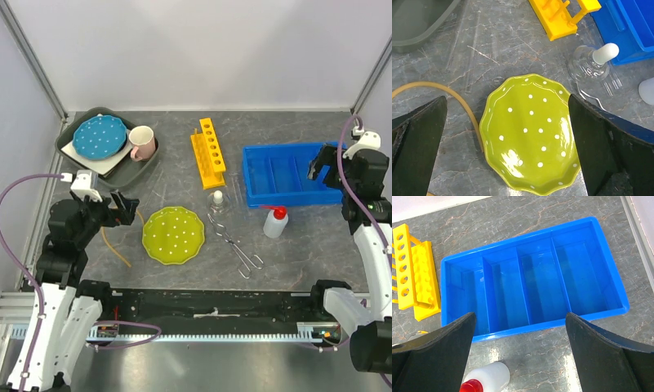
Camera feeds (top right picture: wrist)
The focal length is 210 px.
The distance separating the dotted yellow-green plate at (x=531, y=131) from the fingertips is 23.0 cm.
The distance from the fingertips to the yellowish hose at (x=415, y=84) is 24.0 cm.
